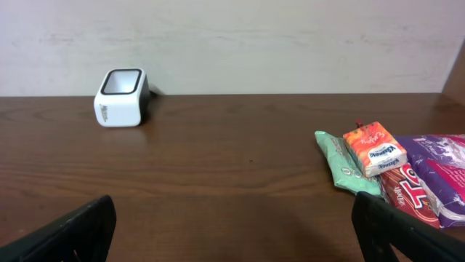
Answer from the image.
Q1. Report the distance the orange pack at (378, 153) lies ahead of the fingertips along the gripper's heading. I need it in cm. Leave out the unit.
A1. 19.6

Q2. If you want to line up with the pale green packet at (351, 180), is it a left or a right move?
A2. right

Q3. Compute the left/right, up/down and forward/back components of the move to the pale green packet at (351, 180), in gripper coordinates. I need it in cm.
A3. right by 15.9, then down by 11.9, then forward by 18.4

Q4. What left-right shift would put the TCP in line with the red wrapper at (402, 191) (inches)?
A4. right by 8.1

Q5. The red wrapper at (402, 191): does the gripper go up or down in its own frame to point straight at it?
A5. down

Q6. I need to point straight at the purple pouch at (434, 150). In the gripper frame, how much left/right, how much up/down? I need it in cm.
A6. right by 27.4, then down by 8.4

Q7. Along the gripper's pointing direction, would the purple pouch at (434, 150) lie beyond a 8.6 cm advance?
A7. yes

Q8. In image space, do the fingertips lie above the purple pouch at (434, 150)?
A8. no

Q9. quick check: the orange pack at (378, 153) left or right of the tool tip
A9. right

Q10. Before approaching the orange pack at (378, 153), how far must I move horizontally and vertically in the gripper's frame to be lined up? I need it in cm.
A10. right by 19.3, then down by 8.4

